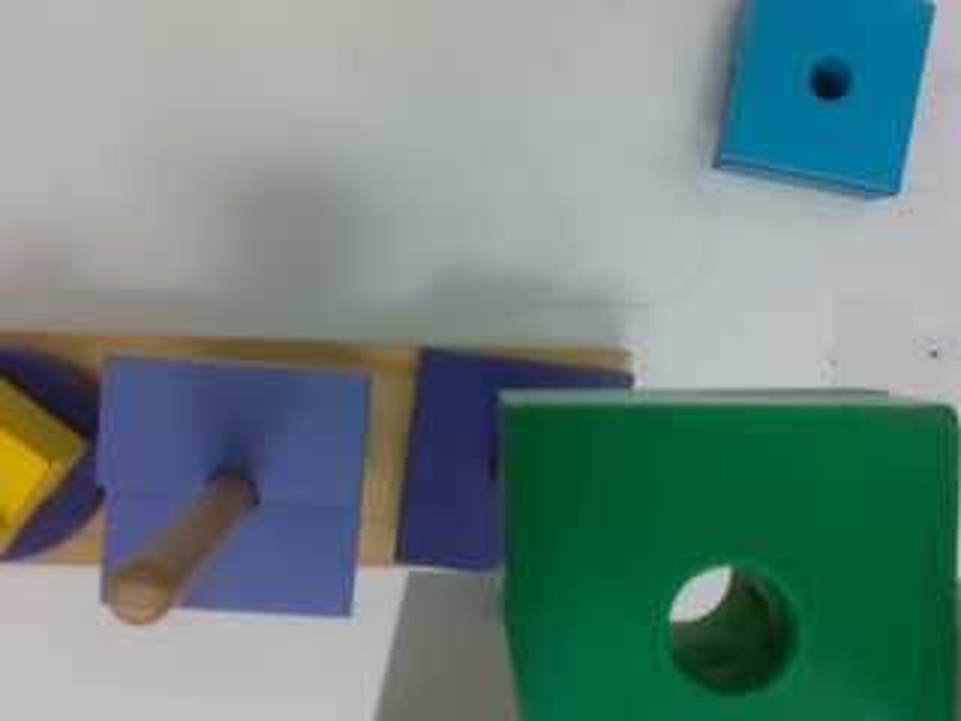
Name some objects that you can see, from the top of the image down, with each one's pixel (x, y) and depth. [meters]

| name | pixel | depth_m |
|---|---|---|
| light blue block | [824, 91] | 0.361 |
| wooden peg board | [391, 368] | 0.349 |
| purple round block | [43, 380] | 0.322 |
| dark blue block | [169, 428] | 0.274 |
| yellow block | [37, 449] | 0.293 |
| dark blue block | [451, 506] | 0.337 |

